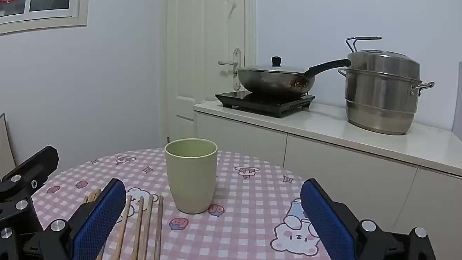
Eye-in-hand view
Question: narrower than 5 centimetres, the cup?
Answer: nope

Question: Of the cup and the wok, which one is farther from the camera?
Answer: The wok, I'd say.

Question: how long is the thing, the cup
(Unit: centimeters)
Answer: I'd guess 12.1 centimetres.

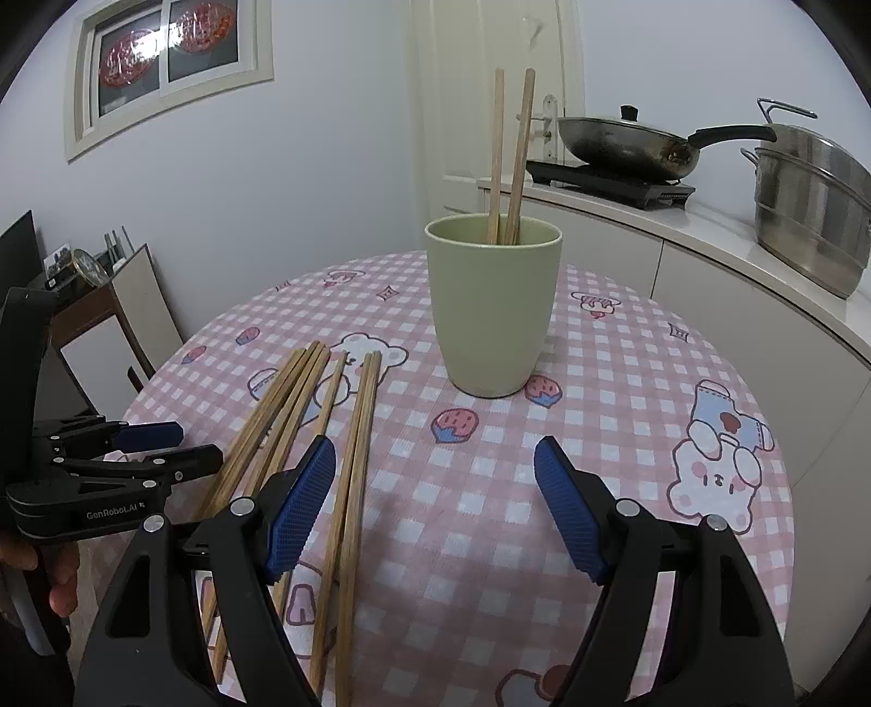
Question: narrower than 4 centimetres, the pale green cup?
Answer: nope

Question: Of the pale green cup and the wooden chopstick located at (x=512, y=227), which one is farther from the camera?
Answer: The wooden chopstick, I'd say.

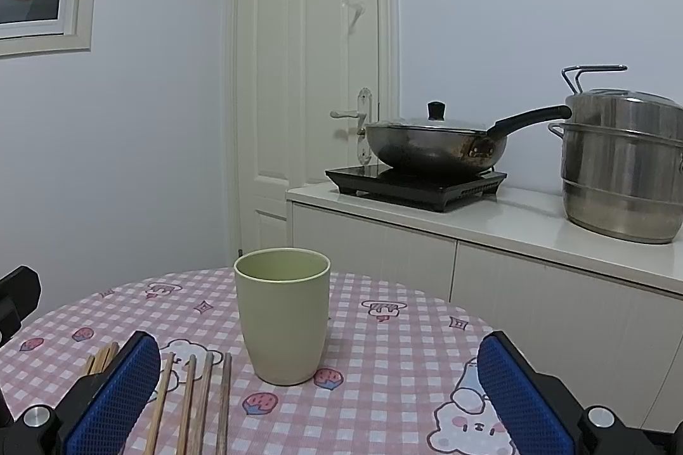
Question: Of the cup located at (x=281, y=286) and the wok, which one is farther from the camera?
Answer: The wok, I'd say.

